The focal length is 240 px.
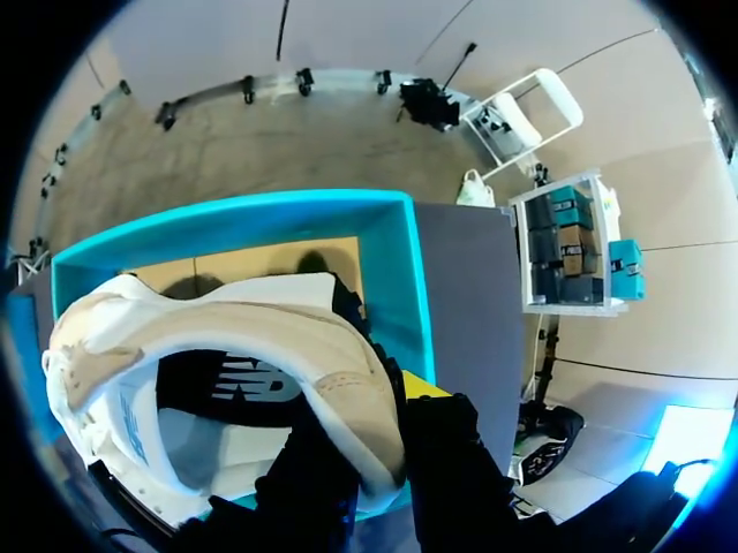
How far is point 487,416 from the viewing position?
1.283 feet

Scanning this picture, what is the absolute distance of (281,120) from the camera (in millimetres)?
958

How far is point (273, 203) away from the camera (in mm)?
146

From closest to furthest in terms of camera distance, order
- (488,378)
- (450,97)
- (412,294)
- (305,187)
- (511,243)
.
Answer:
(412,294), (488,378), (511,243), (305,187), (450,97)

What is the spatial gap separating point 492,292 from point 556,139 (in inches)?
75.78

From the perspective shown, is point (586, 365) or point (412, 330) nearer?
point (412, 330)

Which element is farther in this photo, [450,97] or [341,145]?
[450,97]

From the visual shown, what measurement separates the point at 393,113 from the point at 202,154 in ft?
3.588

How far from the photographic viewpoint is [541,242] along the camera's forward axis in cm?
130.2

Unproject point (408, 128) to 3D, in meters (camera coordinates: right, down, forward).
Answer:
(0.138, -0.921, 1.230)

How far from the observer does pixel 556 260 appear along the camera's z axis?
3.936 ft

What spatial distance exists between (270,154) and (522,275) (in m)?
1.653

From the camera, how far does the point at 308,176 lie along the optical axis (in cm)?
100.7

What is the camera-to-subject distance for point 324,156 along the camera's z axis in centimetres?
103.7

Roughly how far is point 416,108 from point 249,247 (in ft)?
4.807

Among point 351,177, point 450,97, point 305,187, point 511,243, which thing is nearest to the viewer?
point 511,243

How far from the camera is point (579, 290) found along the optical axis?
1.042 m

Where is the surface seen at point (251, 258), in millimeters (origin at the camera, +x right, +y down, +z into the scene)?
(-156, -29, 254)

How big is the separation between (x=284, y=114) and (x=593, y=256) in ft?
6.477

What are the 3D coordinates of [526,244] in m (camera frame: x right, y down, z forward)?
(0.937, -0.257, 1.412)

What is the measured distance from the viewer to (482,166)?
144.1 centimetres

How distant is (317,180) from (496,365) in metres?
1.026

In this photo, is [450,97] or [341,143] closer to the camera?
[341,143]
